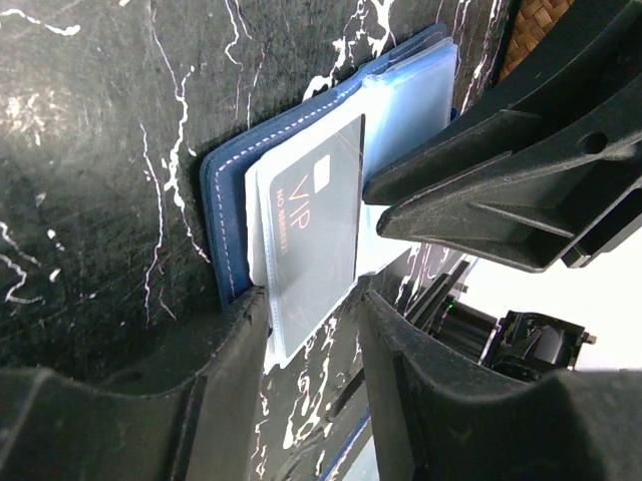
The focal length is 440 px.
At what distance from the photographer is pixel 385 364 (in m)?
0.086

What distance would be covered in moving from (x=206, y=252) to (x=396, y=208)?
0.259 feet

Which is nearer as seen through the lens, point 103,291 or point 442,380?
point 442,380

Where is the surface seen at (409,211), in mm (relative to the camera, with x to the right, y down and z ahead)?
(34, -11, 169)

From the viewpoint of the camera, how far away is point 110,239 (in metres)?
0.095

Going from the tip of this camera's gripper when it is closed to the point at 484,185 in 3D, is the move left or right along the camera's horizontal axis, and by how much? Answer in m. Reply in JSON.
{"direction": "right", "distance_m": 0.065}

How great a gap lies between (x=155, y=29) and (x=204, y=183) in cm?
3.7

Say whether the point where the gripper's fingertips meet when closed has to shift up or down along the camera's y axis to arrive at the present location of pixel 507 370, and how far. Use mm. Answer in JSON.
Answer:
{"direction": "down", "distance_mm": 107}

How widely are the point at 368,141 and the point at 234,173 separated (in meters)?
0.069

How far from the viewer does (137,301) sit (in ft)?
0.357

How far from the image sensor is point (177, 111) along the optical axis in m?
0.098

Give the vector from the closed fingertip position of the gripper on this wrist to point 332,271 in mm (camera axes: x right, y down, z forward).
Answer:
(8, -6, 32)

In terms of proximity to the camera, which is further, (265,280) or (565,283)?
(565,283)

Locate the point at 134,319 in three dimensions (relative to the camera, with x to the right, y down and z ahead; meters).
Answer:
(-0.048, 0.020, 0.110)

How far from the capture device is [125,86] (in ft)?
0.281

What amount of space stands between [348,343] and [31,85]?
22.8 centimetres

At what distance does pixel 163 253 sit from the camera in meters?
0.110

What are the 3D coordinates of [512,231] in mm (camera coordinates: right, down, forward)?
(83, -4, 189)

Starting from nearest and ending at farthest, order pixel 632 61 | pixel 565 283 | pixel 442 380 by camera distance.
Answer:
pixel 442 380 < pixel 632 61 < pixel 565 283

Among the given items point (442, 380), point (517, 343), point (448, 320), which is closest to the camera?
point (442, 380)

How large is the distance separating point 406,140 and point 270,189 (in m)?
0.091

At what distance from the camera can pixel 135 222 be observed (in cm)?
10.0

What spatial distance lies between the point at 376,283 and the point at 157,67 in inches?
8.13

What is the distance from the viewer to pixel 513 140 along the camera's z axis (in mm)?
189

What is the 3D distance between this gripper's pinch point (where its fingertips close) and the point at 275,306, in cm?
1.4

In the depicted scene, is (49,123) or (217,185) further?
(217,185)

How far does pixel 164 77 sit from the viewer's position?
3.62 inches
